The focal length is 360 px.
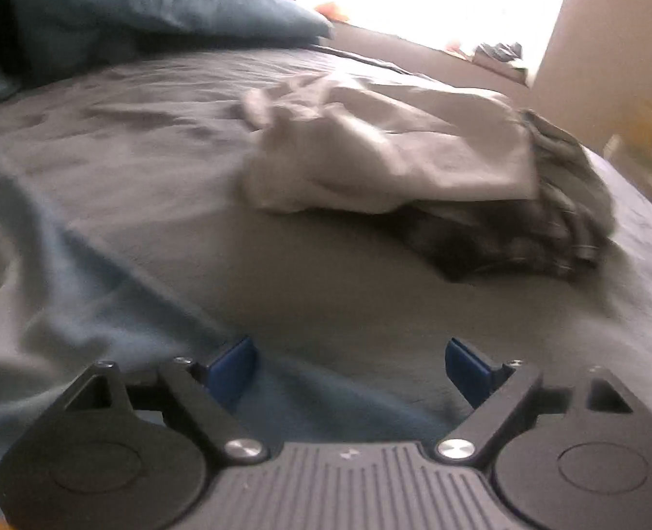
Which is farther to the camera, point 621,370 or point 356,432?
point 621,370

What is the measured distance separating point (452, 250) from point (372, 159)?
79 millimetres

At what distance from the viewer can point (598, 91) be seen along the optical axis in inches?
56.69

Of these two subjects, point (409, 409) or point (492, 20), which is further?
point (492, 20)

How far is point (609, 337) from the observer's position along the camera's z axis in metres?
0.199

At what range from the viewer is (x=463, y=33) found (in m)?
1.887

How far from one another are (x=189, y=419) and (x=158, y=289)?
107 mm

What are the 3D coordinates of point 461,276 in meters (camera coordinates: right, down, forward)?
(0.086, 0.007, 0.219)

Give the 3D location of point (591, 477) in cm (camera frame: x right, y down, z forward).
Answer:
(4.4, 3.7, 4.1)

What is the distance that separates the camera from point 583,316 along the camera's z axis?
0.214 meters

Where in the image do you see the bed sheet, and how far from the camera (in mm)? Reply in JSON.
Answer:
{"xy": [343, 293], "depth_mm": 186}

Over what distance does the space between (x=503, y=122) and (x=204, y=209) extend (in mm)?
236

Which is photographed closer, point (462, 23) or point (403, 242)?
point (403, 242)

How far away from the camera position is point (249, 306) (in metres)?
0.165

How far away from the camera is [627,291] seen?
0.261 m

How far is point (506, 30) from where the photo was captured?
1.785 m

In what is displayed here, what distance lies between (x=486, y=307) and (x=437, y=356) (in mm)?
60

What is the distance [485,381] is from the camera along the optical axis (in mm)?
97
